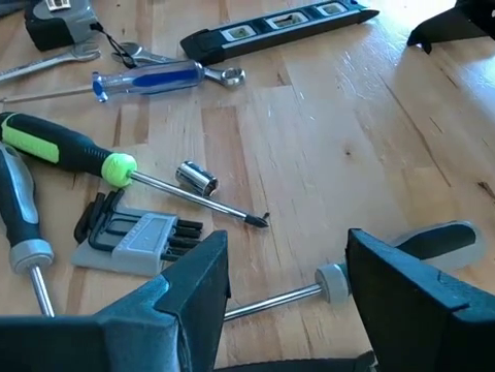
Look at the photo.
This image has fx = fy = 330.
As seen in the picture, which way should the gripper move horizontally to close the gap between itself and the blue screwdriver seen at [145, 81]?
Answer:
left
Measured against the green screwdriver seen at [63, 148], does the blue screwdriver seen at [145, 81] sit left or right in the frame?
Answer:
right
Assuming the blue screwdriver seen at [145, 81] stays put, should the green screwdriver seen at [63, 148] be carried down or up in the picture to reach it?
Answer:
up
